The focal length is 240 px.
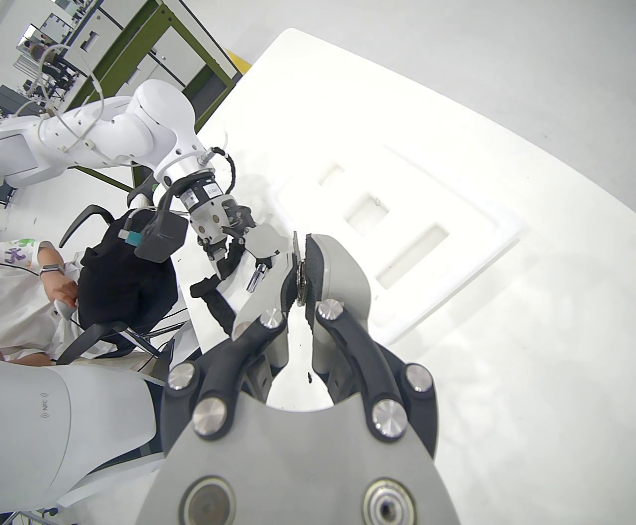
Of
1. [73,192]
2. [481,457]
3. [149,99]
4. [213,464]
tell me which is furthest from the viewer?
[73,192]

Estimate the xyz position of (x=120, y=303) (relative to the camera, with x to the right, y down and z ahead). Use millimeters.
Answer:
(-510, 130, 640)

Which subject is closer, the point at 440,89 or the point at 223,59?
the point at 440,89

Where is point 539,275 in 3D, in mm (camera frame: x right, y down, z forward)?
(262, 22, 246)

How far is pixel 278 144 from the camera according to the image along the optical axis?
1.600 ft

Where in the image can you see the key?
(296,246)

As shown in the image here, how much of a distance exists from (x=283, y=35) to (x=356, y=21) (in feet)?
4.006

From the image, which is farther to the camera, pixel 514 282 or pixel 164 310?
pixel 164 310

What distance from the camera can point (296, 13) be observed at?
1693 mm

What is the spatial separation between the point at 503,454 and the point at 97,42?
1.990 m

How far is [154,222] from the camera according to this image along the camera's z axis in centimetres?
24.8

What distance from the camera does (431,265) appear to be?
10.70 inches

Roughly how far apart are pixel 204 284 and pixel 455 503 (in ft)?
1.550

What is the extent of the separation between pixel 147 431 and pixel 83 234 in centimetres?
243.5

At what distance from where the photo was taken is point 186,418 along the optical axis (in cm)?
6.2

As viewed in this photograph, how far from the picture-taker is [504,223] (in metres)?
0.244

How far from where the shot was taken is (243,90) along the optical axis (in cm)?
58.9

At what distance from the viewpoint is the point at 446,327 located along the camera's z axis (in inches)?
11.09
